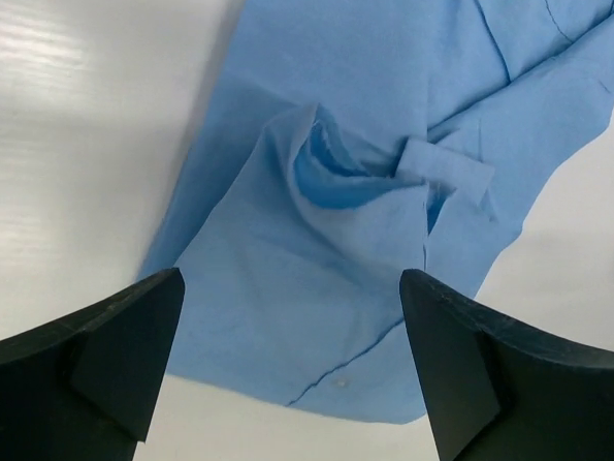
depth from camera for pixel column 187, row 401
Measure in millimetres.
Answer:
I'd say 284 mm.
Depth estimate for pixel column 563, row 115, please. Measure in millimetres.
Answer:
I'd estimate 314 mm.
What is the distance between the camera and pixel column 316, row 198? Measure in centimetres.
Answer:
20.4 cm or so.
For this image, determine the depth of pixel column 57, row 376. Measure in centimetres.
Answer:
7.5 cm.
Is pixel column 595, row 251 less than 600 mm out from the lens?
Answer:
yes
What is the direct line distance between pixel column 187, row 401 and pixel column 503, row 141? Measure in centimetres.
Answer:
My estimate is 30.0 cm.
